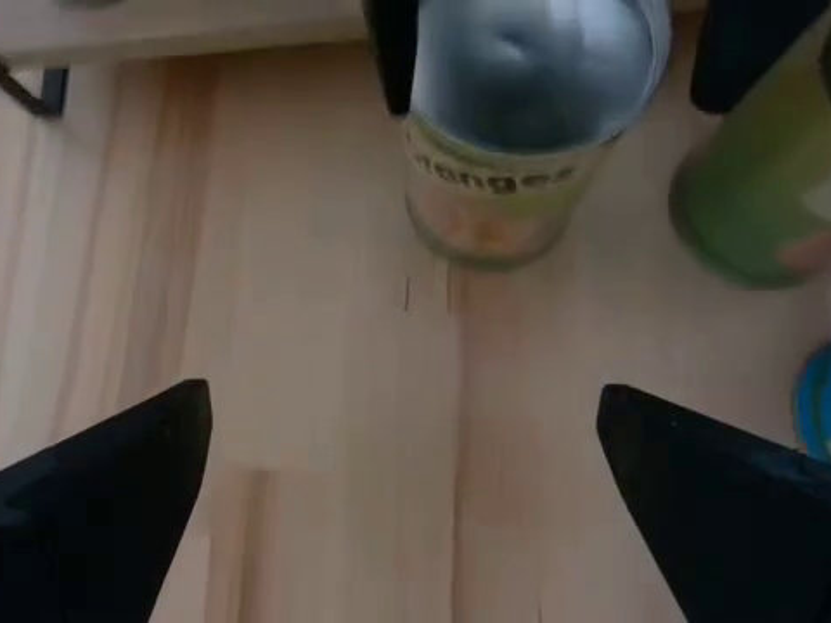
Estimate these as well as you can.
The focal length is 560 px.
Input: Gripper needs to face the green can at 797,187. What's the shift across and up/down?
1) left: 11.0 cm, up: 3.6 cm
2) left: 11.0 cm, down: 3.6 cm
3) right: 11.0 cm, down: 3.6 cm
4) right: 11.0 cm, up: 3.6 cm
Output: 4) right: 11.0 cm, up: 3.6 cm
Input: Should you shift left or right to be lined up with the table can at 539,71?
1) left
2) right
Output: 2) right
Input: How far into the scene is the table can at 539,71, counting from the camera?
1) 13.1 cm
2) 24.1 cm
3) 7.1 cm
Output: 1) 13.1 cm
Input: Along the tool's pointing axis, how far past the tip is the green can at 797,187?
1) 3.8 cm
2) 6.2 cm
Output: 2) 6.2 cm
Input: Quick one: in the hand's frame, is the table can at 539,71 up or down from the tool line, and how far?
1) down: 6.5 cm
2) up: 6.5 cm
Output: 2) up: 6.5 cm
